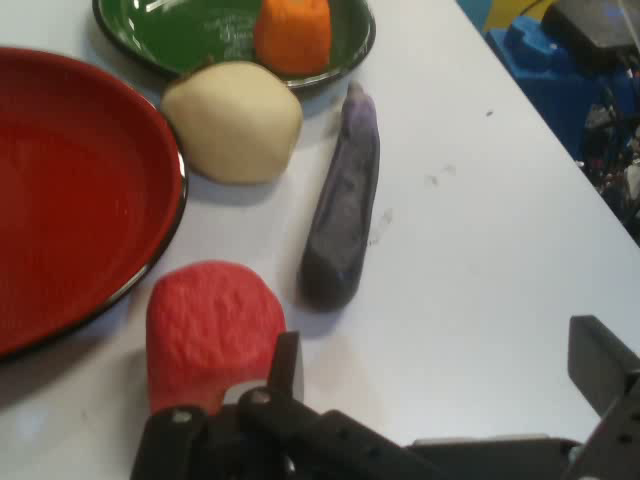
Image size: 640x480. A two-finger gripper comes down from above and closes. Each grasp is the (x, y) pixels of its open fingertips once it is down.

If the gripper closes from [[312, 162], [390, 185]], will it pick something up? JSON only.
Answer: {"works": true}

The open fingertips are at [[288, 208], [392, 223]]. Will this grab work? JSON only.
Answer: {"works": true}

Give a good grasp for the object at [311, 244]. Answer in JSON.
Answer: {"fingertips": [[308, 179], [387, 199]]}

